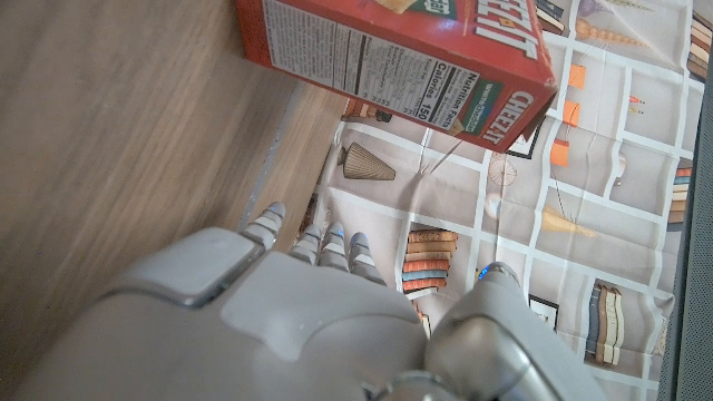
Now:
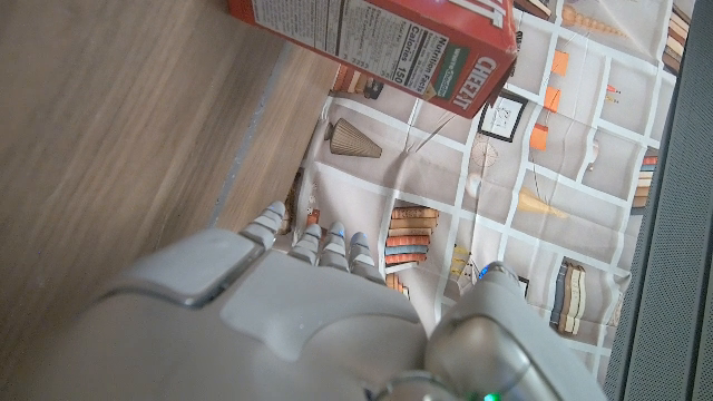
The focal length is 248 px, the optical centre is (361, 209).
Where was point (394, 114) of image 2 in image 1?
[408, 136]
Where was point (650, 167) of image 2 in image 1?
[684, 179]
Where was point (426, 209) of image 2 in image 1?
[443, 232]
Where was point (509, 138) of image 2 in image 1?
[528, 155]
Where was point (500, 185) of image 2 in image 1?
[521, 204]
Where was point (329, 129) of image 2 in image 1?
[342, 154]
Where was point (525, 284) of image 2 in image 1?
[554, 309]
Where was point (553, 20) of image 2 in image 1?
[566, 34]
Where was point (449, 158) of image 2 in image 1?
[466, 178]
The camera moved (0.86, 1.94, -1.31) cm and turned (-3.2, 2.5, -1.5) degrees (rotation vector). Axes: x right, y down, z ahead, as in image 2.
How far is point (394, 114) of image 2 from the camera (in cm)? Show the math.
Match in image 1: (408, 136)
Lens distortion: small
With the camera's turn undone = (408, 136) rotated by (3.2, -2.5, 1.5) degrees = (400, 122)
Parallax in y = 122 − 114 = 8 px, too small to triangulate
Depth ≈ 57.5 cm
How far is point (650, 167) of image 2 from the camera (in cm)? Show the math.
Match in image 1: (684, 179)
Lens distortion: small
With the camera's turn undone = (684, 179) rotated by (3.2, -2.5, 1.5) degrees = (659, 175)
Parallax in x = 659 − 650 = 9 px, too small to triangulate
Depth ≈ 64.4 cm
